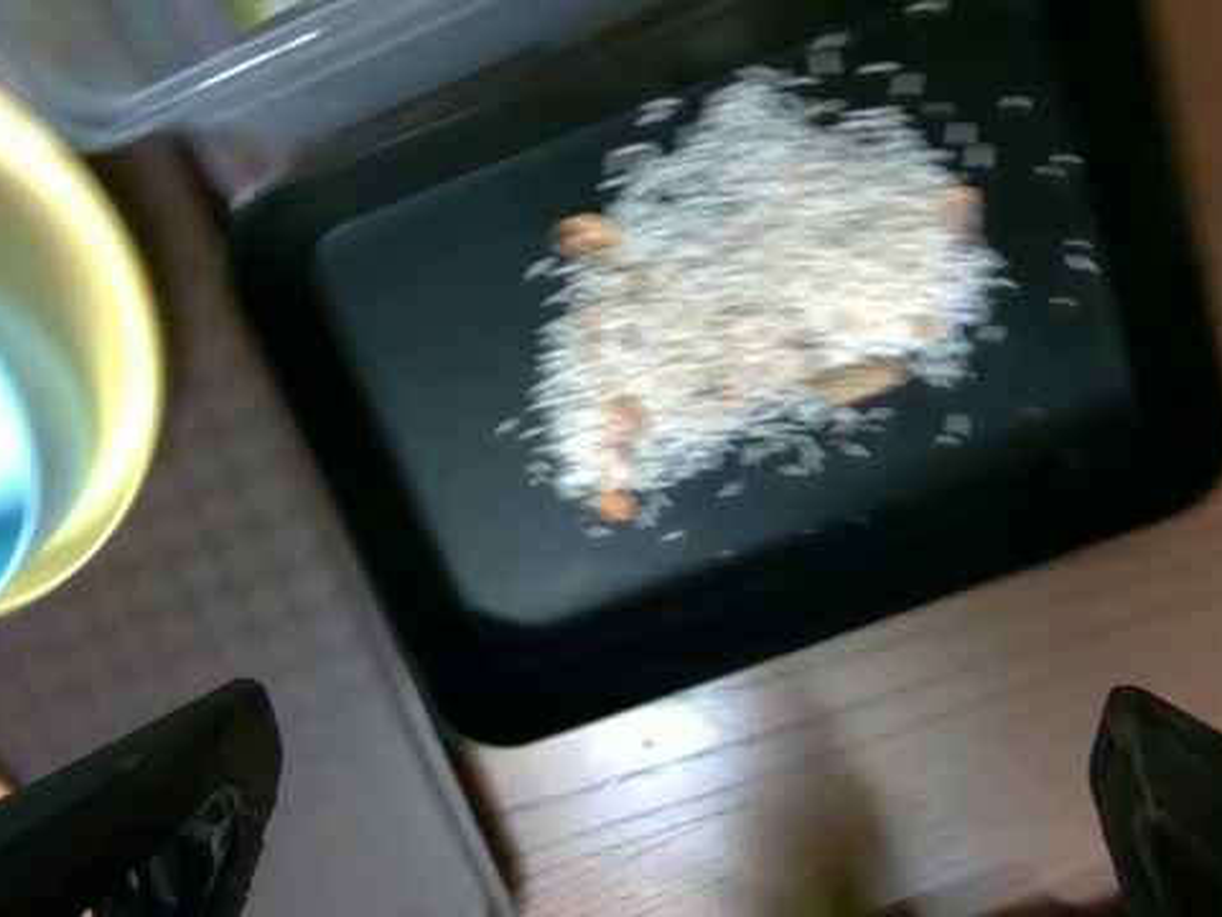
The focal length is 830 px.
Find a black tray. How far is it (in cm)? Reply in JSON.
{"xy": [561, 625], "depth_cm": 30.4}
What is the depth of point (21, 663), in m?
0.300
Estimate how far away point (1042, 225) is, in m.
0.275
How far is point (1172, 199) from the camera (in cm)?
24.4
